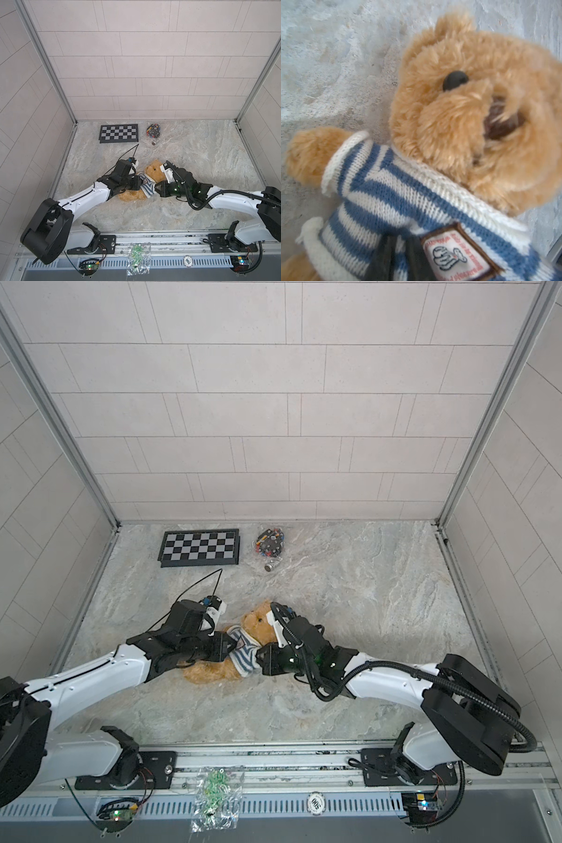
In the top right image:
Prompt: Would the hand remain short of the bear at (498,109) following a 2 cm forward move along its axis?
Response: nope

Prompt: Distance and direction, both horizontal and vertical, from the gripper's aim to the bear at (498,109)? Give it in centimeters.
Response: right: 5 cm; up: 7 cm

